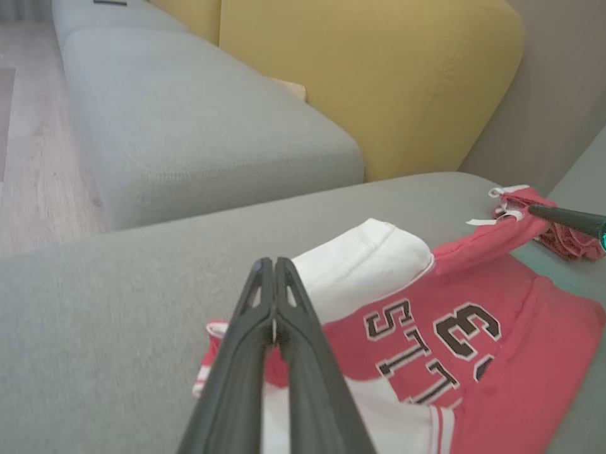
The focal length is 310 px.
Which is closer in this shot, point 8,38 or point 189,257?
point 189,257

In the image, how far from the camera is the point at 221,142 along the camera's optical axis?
1.864 ft

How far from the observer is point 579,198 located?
953 millimetres

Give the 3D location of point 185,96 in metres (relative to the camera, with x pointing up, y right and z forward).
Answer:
(0.291, -0.259, 0.667)

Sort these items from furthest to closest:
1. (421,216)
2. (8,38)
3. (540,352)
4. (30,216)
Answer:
(8,38) → (30,216) → (421,216) → (540,352)

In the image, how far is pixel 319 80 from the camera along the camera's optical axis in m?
0.91

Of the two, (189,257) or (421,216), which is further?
(421,216)

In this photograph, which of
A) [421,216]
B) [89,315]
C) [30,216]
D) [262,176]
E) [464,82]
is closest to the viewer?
[89,315]

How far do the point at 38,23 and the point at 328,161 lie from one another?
3231mm

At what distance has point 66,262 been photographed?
0.27 meters

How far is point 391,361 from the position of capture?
25.5 centimetres

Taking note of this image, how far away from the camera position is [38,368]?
7.39 inches

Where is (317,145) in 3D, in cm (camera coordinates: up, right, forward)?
(17.5, 3.0, 68.0)

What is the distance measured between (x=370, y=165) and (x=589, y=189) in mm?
655

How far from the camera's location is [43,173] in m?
0.91

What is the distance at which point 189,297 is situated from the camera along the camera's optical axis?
0.26 m

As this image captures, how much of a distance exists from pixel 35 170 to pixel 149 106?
2.105 feet

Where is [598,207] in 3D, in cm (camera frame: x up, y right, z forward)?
(5.4, 83.4, 91.8)

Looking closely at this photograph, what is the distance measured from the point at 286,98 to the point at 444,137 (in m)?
0.41

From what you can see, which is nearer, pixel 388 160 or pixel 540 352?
pixel 540 352

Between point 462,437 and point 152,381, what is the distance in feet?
0.72

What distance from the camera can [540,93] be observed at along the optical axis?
0.77m

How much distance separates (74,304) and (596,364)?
1.666 ft
